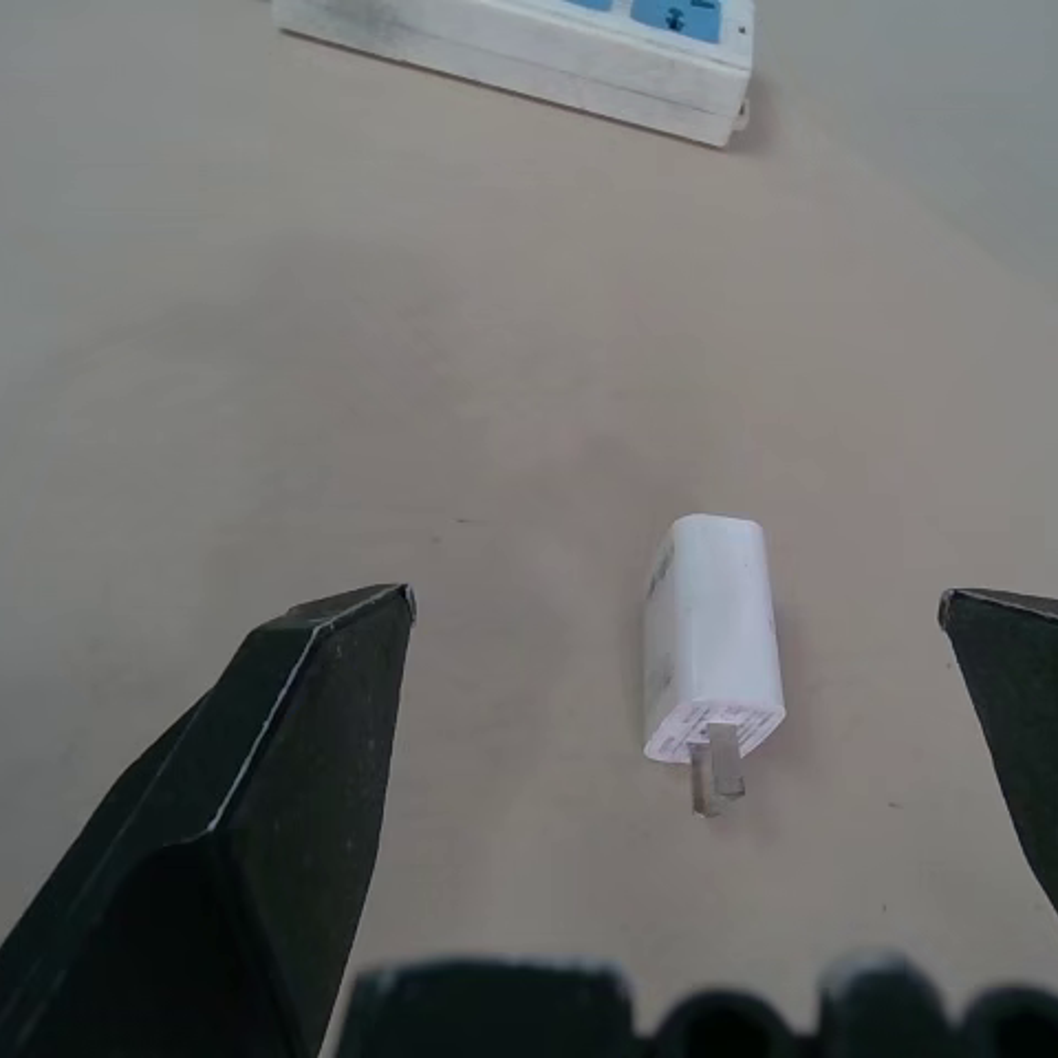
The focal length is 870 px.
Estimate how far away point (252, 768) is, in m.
0.062
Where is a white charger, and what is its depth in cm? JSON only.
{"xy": [713, 693], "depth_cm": 17.5}
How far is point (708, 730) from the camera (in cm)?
18.3
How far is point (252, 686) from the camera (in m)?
0.069
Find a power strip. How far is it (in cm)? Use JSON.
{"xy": [657, 65], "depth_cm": 30.1}
